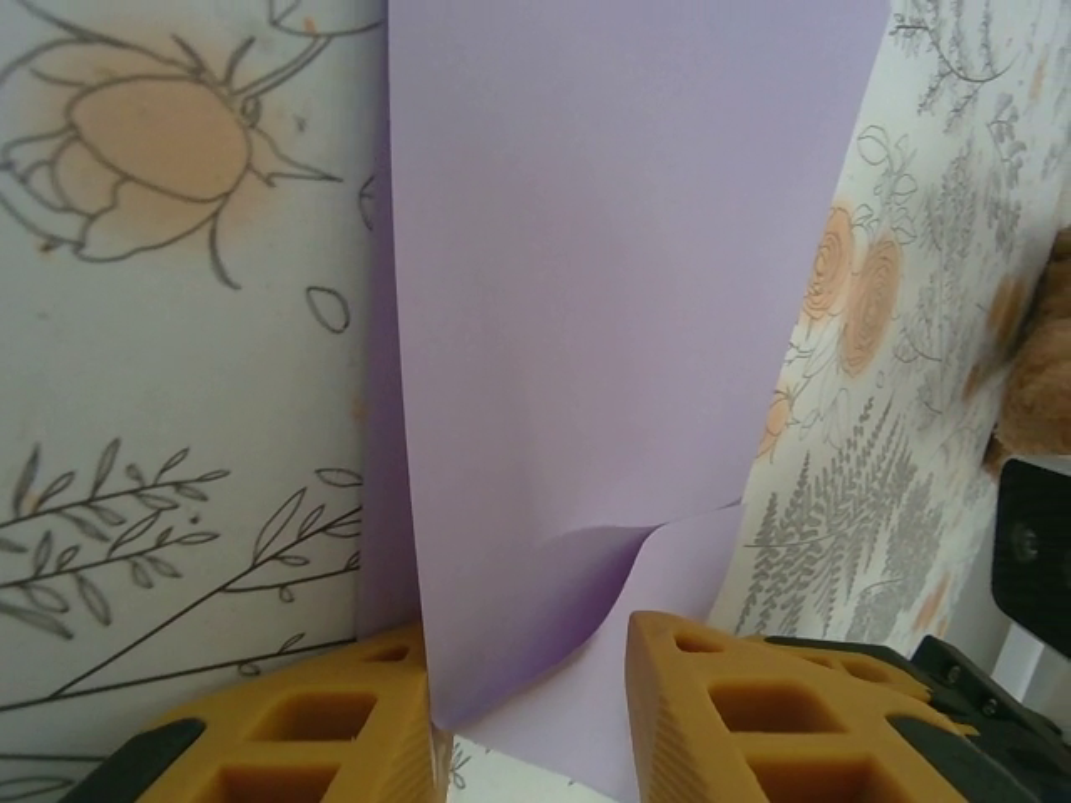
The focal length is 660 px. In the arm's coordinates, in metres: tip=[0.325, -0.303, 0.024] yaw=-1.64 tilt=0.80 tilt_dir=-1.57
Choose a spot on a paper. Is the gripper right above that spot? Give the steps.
Paper: pixel (614, 168)
Going straight down, the gripper lands at: (492, 613)
Error right in the picture ≈ 0.025 m
Error up in the picture ≈ 0.063 m
Picture right, in the arm's axes = (cos(yaw), sin(yaw)) = (cos(-1.64), sin(-1.64)) = (-0.069, -0.998)
Picture up, in the arm's axes = (-sin(yaw), cos(yaw)) = (0.998, -0.069)
Move = error right · picture right + error up · picture up = 0.025 · (-0.069, -0.998) + 0.063 · (0.998, -0.069) = (0.061, -0.029) m
Target = tip + move = (0.325, -0.303) + (0.061, -0.029) = (0.386, -0.332) m
Length of the move = √(0.061² + (-0.029)²) = 0.068 m
Lined up (within 0.02 m)? 0.068 ≥ 0.02, so no
